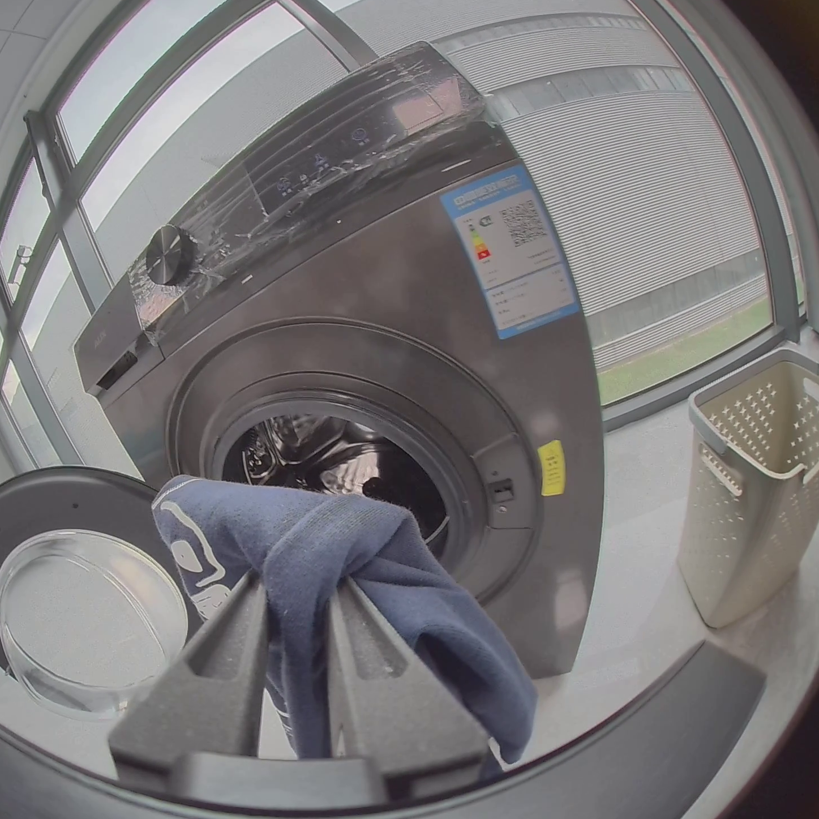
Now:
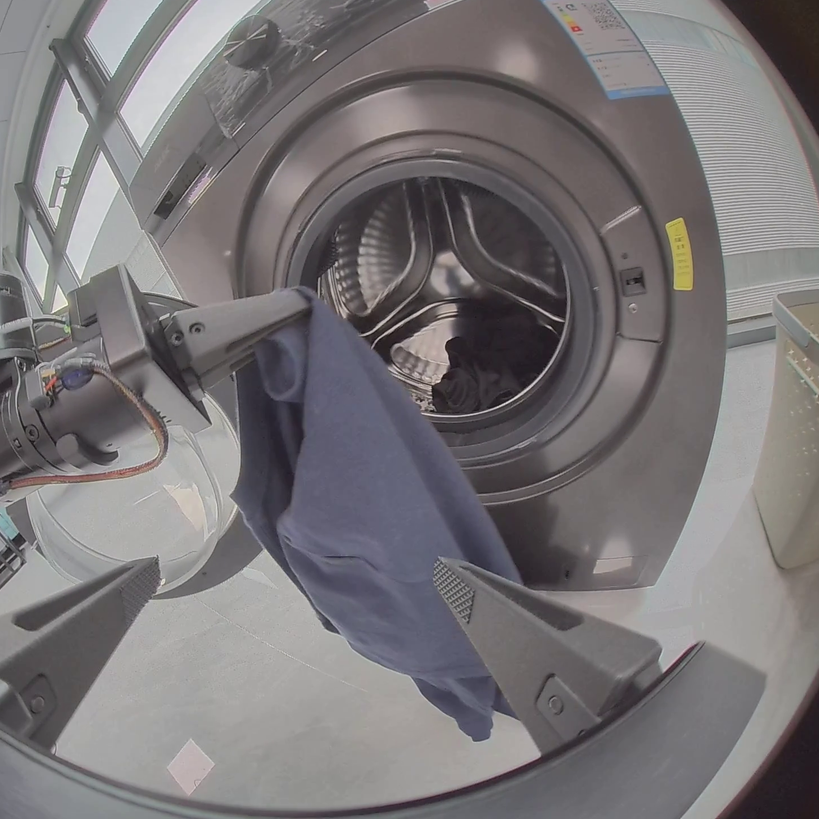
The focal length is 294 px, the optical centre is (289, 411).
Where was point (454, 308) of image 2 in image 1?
[375, 448]
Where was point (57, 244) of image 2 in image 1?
[13, 319]
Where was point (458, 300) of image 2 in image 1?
[379, 442]
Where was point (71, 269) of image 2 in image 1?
[25, 344]
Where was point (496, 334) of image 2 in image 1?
[410, 470]
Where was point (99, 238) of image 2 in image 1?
[50, 315]
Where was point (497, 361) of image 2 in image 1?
[409, 502]
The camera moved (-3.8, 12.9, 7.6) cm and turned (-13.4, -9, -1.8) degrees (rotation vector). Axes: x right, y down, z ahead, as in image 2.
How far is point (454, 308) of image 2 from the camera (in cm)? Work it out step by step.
Same point in image 1: (375, 448)
Lens distortion: too large to triangulate
Estimated depth ≈ 47.4 cm
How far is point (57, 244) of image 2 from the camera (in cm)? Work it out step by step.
Same point in image 1: (13, 319)
Lens distortion: too large to triangulate
Estimated depth ≈ 197.3 cm
